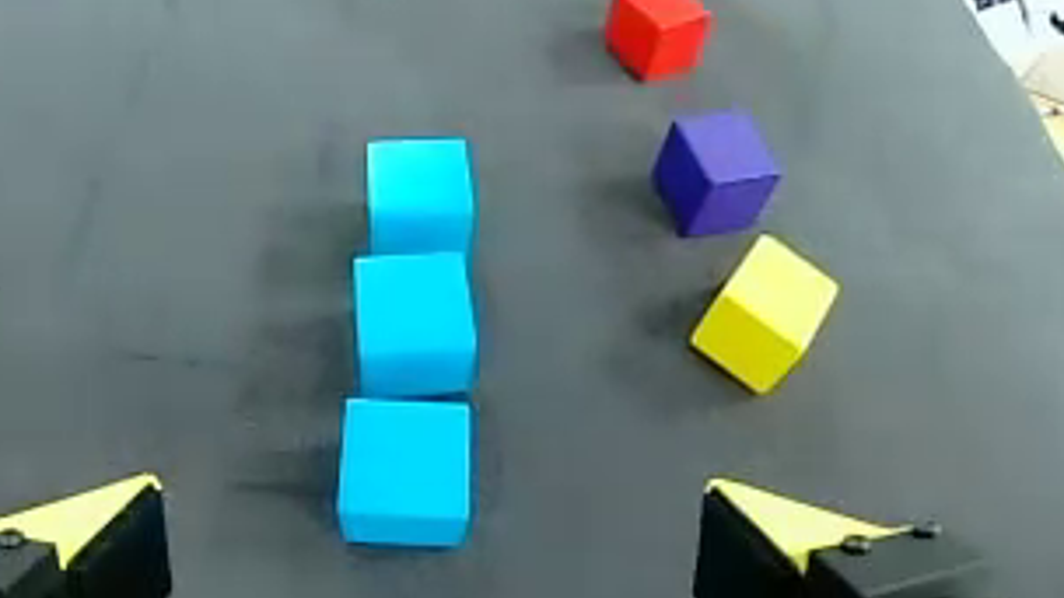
- Scanning the image left to right, which of the yellow cube near (764,319) or the blue cube near (407,452) would the arm reach last?
- the yellow cube
- If the blue cube near (407,452) is tapped gently on its left side as the camera sees it, so it shifts a bit, are the yellow cube near (764,319) and the blue cube near (407,452) further apart or closer together afterwards?
- closer together
- Assuming they are the same real size, which would fill less of this camera's frame, the blue cube near (407,452) or the red cube near (656,22)?
- the red cube
- For the red cube near (656,22) and the blue cube near (407,452) to be equally far from the camera by moving only the blue cube near (407,452), should the blue cube near (407,452) go away from the camera or toward the camera?
- away from the camera
- If the items were listed from top to bottom as they appear in the image, would the blue cube near (407,452) come before the red cube near (656,22)?
- no
